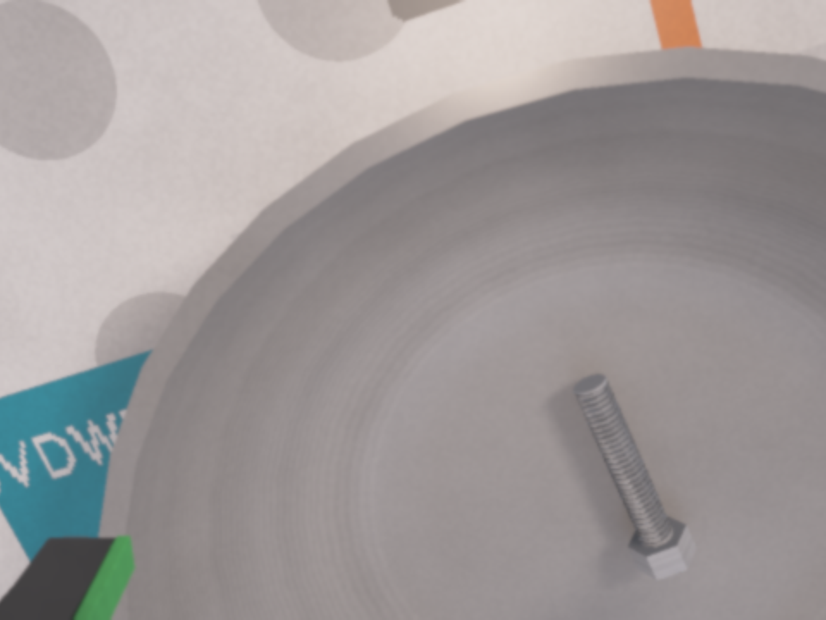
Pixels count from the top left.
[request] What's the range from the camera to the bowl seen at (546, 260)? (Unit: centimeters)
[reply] around 13.4 cm
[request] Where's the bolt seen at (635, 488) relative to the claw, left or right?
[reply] right
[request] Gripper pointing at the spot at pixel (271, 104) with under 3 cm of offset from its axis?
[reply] no
